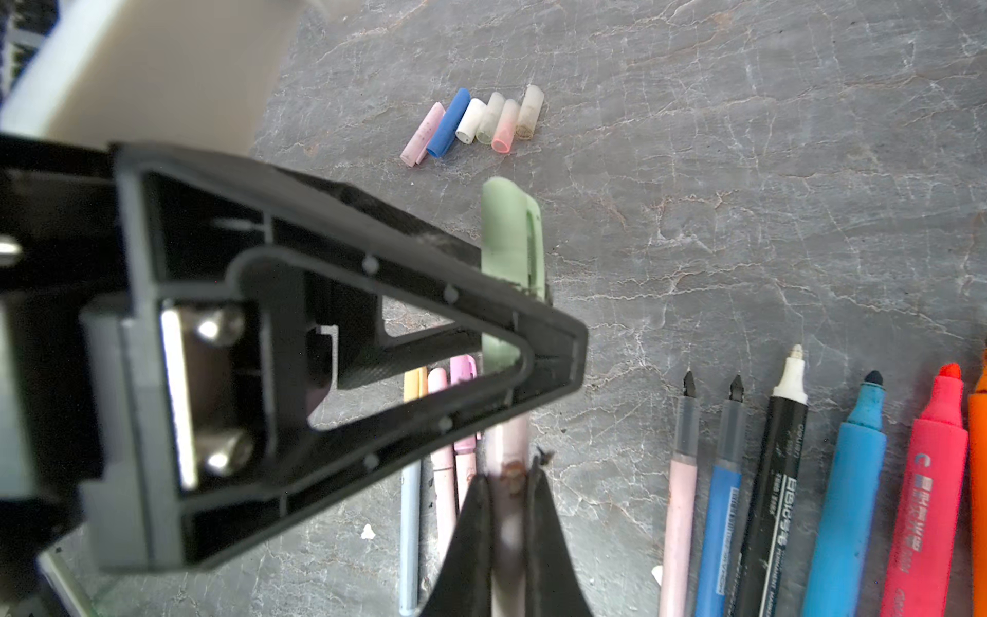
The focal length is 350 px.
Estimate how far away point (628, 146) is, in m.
0.24
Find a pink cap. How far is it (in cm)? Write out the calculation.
Location: (413, 155)
Opposite edges: (407, 164), (442, 106)
Size in the image = √((442 - 407)² + (164 - 106)²) = 68 px
Real size ≈ 5.8 cm
Depth = focal length × real size / size in the image = 350 × 5.8 / 68 = 29.9 cm
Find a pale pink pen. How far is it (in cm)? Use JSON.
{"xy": [443, 483], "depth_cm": 21.0}
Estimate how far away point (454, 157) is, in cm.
29.8
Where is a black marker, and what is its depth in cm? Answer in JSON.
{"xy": [772, 495], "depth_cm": 15.2}
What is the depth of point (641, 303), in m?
0.21
